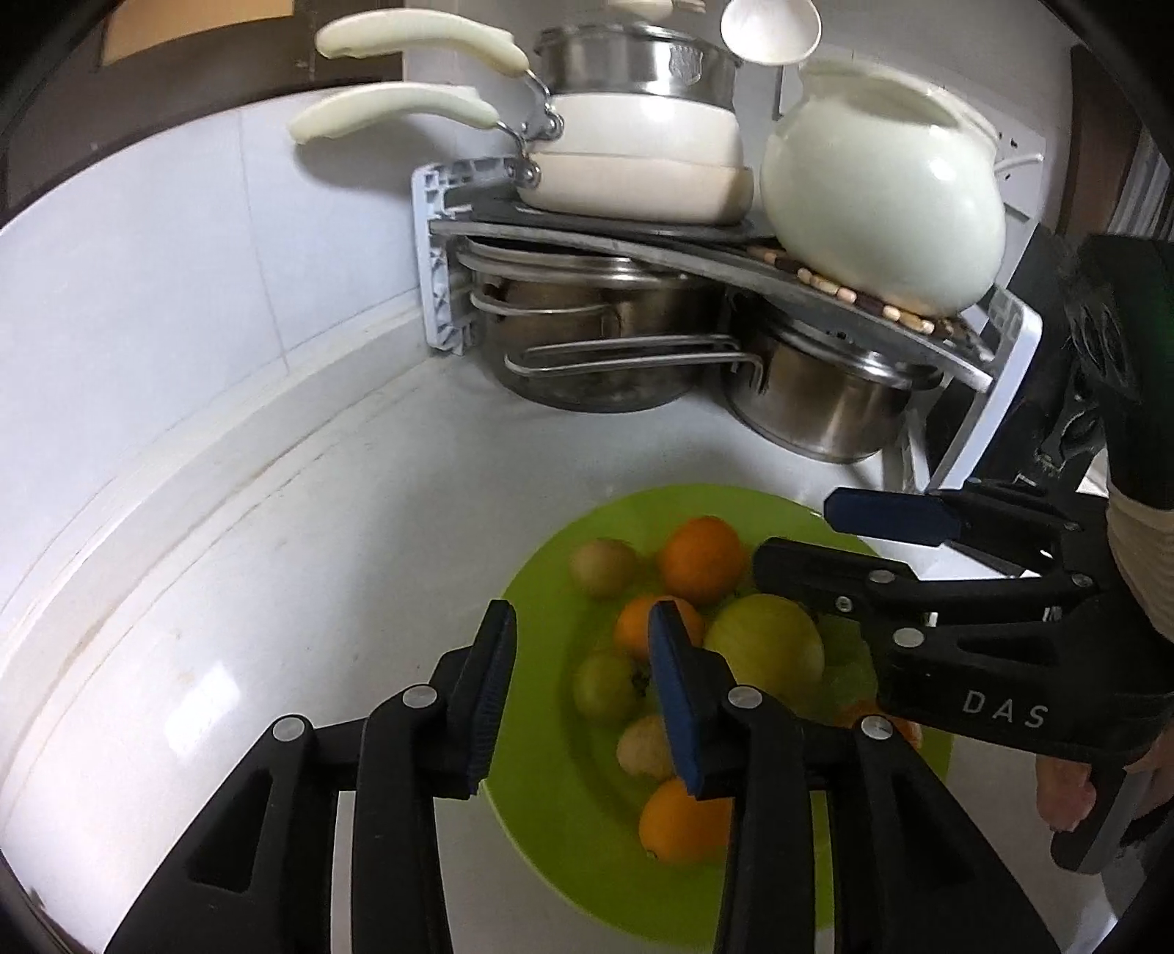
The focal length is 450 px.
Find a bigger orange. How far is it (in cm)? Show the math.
Location: (703, 558)
Opposite edges: (670, 537), (736, 584)
Span in pixels = √((736 - 670)² + (584 - 537)²) = 81 px
Physical span ≈ 3.6 cm
Distance from the camera = focal length · physical span / span in pixels = 450 · 3.6 / 81 = 20.0 cm
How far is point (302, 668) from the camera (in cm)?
17.1
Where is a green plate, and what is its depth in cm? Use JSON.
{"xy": [560, 793], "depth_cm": 13.4}
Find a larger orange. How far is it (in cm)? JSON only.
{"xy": [682, 829], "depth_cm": 11.3}
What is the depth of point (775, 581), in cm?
13.2
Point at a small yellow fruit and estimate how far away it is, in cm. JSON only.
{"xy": [642, 750], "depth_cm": 13.7}
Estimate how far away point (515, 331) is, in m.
0.27
